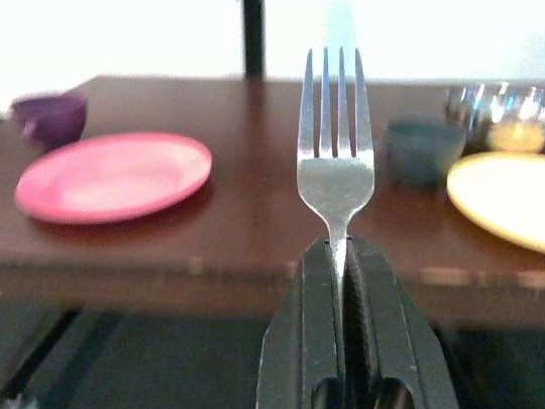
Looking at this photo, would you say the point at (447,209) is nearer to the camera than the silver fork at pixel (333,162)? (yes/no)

No.

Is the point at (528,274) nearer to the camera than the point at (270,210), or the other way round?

The point at (528,274).

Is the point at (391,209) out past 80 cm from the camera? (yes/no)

No.

